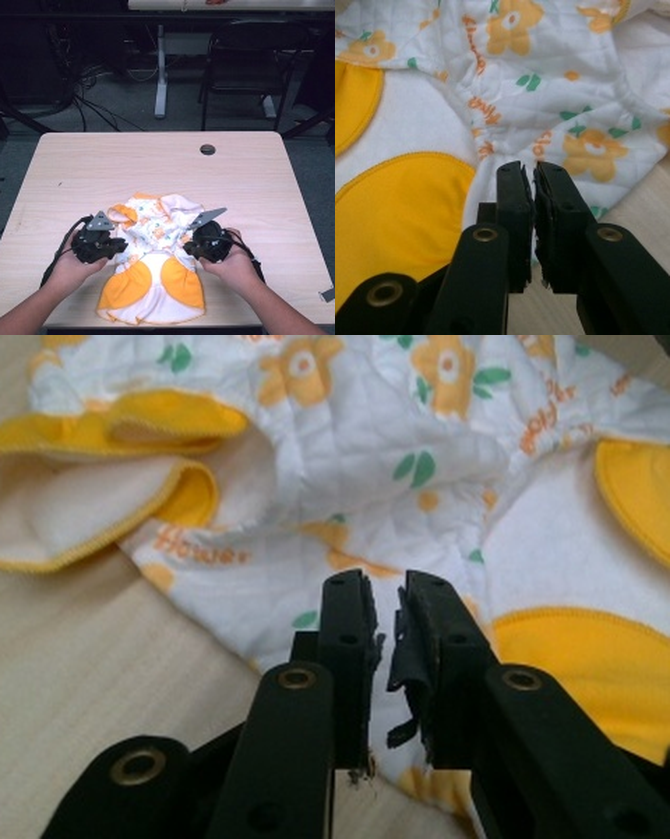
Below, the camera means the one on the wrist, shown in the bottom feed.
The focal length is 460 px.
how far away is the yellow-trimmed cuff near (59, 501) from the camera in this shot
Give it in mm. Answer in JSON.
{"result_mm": 140}
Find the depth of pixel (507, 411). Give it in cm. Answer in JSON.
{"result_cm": 15.8}
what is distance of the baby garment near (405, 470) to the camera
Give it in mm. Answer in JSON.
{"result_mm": 128}
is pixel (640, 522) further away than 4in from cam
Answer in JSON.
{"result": true}
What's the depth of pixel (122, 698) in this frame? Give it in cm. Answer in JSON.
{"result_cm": 13.2}
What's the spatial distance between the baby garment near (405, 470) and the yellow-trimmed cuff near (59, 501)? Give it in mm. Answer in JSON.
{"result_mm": 105}
